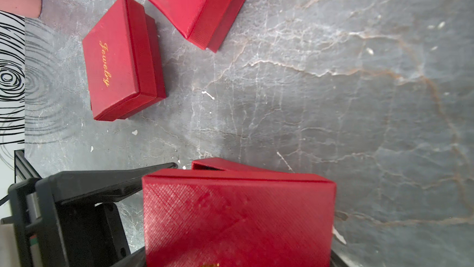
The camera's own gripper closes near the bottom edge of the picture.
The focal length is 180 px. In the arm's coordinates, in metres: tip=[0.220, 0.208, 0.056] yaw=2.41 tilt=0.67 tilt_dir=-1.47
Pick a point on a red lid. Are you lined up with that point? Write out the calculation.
Red lid: pixel (238, 228)
Going straight down, the gripper lands at: (235, 254)
Gap right in the picture: about 0.010 m
Gap up in the picture: about 0.020 m
Picture right, in the arm's axes = (cos(yaw), sin(yaw)) = (cos(2.41), sin(2.41)) = (-0.744, 0.668)
Picture up, in the arm's axes = (-sin(yaw), cos(yaw)) = (-0.668, -0.744)
Move = gap right * picture right + gap up * picture up = 0.010 * (-0.744, 0.668) + 0.020 * (-0.668, -0.744) = (-0.021, -0.008) m
Target = tip + move = (0.220, 0.208) + (-0.021, -0.008) = (0.199, 0.200) m
Length of the move = sqrt((-0.021)^2 + (-0.008)^2) = 0.022 m
Lined up (within 0.02 m)? 0.022 >= 0.02, so no
